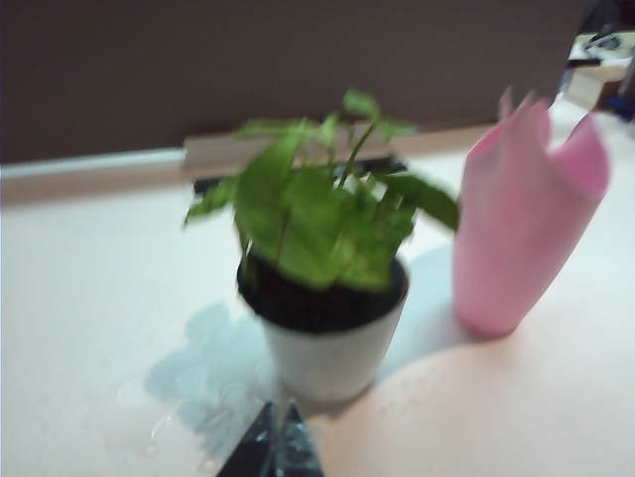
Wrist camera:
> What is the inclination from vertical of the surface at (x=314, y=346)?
Around 13 degrees.
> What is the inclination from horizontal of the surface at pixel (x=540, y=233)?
Around 84 degrees.
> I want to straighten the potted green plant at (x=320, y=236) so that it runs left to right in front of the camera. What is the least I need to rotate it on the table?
Around 79 degrees.
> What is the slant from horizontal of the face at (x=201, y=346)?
Around 0 degrees.
